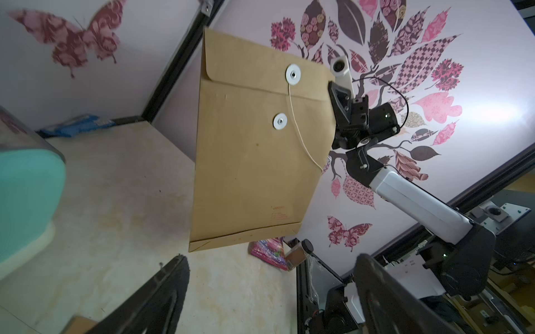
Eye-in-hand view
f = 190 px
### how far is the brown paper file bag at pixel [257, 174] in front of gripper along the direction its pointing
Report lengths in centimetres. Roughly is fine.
19 cm ahead.

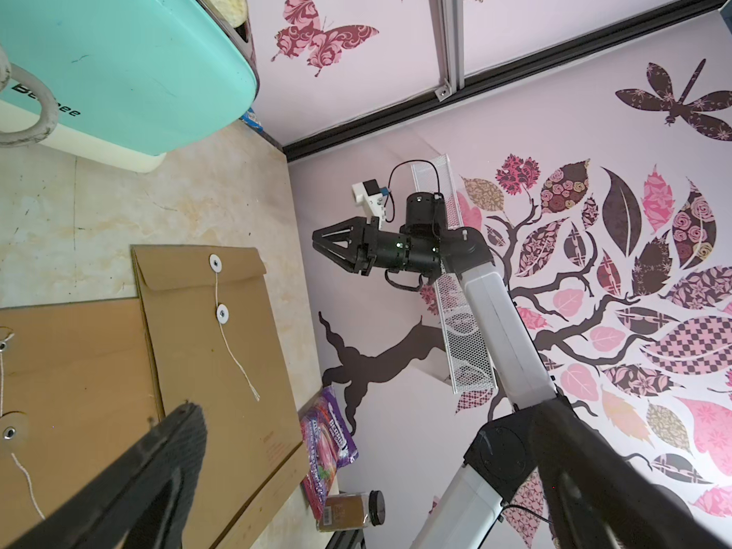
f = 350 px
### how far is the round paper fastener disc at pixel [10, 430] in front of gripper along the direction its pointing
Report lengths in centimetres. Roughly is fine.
9 cm ahead.

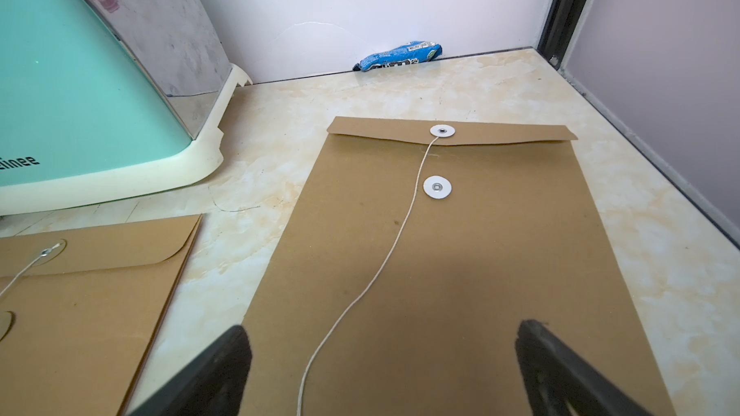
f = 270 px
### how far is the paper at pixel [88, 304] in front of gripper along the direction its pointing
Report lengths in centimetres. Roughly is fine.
8 cm ahead.

